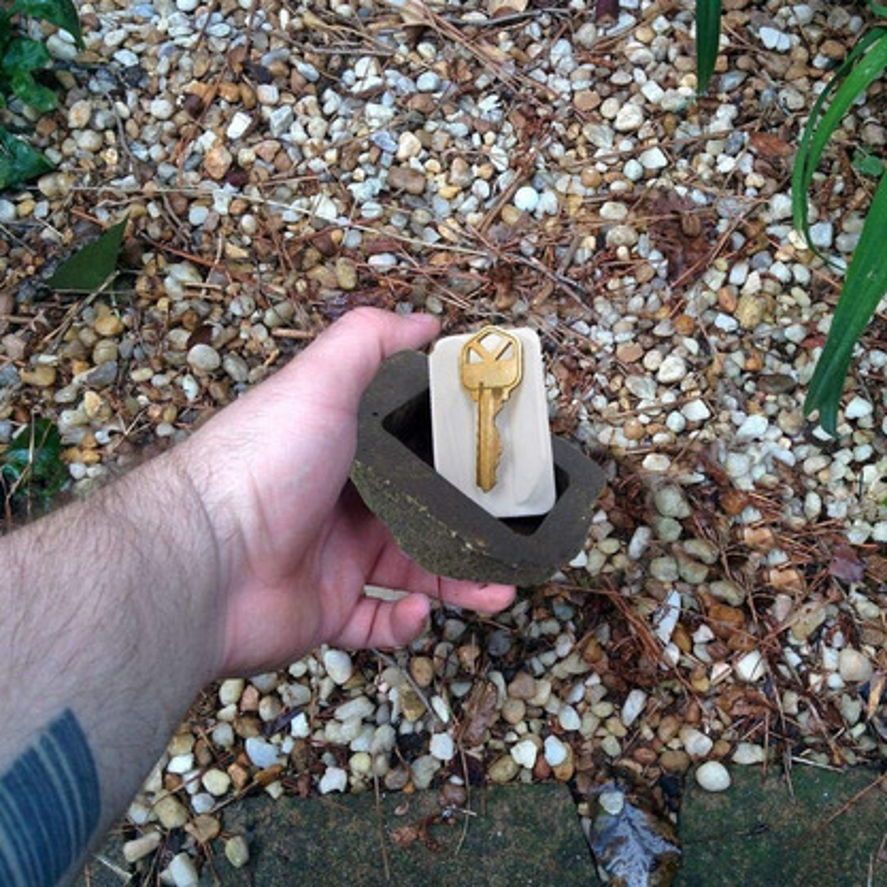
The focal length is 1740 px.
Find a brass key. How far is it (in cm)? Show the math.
Pixel: (490, 392)
Edge pixels: (486, 492), (492, 326)
Apparent size = √((492 - 486)² + (492 - 326)²) = 166 px
Actual size ≈ 5.5 cm
Distance from the camera = focal length · actual size / apparent size = 1740 · 5.5 / 166 = 57.7 cm
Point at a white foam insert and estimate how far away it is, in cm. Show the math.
Pixel: (511, 426)
Edge pixels: (456, 337), (526, 513)
Apparent size = √((526 - 456)² + (513 - 337)²) = 189 px
Actual size ≈ 6.3 cm
Distance from the camera = focal length · actual size / apparent size = 1740 · 6.3 / 189 = 58.0 cm
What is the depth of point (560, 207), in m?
0.70
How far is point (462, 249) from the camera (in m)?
0.69
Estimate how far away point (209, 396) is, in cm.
67.6
